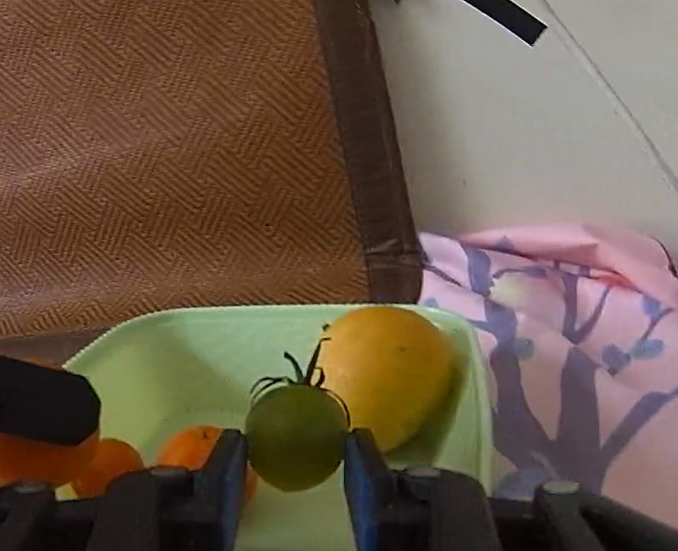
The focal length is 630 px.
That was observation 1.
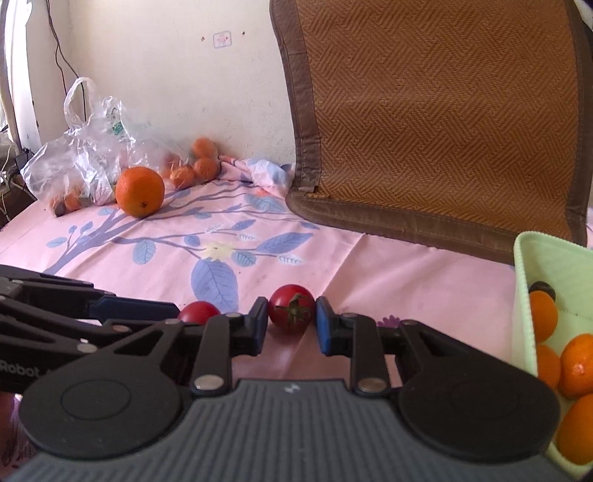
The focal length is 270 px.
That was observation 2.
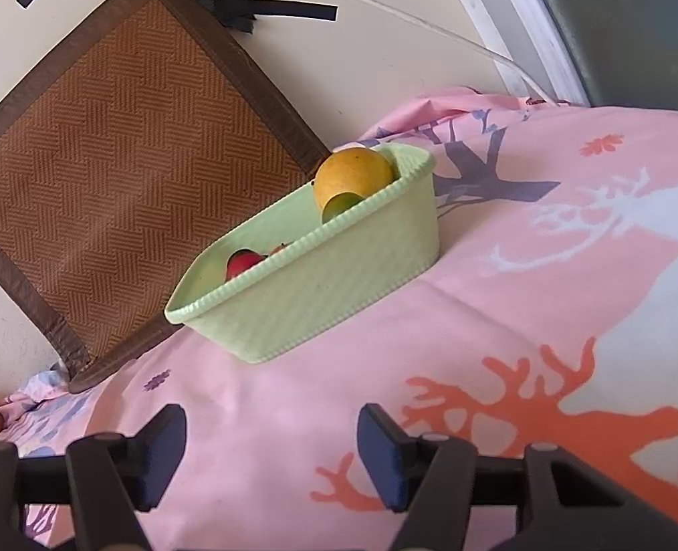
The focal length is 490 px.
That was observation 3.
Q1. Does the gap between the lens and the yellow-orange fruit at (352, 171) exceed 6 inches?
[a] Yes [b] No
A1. [a] Yes

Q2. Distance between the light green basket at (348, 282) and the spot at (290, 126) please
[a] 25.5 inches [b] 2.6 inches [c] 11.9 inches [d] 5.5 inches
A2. [c] 11.9 inches

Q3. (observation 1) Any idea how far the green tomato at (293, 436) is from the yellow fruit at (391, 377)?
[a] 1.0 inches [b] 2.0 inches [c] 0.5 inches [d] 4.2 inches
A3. [d] 4.2 inches

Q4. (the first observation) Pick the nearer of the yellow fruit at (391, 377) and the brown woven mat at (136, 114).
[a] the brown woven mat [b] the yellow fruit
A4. [b] the yellow fruit

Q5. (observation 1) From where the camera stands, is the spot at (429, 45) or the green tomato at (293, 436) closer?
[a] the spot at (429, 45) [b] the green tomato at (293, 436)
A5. [b] the green tomato at (293, 436)

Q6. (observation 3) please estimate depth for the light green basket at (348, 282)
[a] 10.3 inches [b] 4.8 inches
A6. [a] 10.3 inches

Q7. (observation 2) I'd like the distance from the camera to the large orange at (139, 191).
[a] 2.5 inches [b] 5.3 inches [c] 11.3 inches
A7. [c] 11.3 inches

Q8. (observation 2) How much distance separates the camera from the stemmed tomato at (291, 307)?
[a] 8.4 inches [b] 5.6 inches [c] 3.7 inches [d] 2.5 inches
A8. [b] 5.6 inches

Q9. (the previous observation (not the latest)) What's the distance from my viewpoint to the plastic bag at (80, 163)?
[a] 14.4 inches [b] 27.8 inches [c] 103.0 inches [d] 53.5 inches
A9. [a] 14.4 inches

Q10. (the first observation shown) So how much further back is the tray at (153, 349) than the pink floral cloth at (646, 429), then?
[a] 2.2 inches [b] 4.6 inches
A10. [a] 2.2 inches

